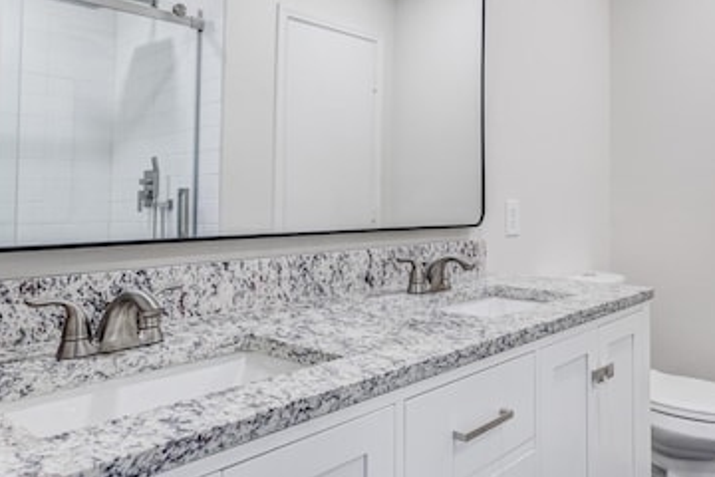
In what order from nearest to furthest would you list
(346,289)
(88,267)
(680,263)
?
(88,267), (346,289), (680,263)

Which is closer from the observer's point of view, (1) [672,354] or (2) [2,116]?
(2) [2,116]

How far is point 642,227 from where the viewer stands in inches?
101

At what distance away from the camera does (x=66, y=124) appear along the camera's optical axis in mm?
1158

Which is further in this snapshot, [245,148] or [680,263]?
[680,263]

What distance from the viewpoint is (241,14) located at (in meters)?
1.37

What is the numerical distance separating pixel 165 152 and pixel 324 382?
24.9 inches

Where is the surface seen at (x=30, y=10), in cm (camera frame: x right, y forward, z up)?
(-53, 111, 38)

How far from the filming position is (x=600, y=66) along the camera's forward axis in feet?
8.48

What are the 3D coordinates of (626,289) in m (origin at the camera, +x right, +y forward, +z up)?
(0.74, 1.65, -0.14)

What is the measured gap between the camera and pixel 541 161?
2260 mm

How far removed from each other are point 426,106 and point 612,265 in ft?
4.51

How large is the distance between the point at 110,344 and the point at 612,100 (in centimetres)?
231

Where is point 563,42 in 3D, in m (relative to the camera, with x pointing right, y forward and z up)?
(0.81, 2.35, 0.77)

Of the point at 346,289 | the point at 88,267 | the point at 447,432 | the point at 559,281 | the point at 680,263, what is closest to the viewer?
the point at 447,432

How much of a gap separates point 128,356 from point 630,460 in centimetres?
123

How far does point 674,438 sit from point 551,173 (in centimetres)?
100

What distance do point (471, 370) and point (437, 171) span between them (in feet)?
2.83

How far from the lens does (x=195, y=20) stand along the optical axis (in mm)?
1290

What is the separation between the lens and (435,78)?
1.82m

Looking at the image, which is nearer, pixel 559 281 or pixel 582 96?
pixel 559 281

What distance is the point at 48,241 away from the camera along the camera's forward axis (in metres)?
1.15

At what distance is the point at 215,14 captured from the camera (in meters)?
1.32
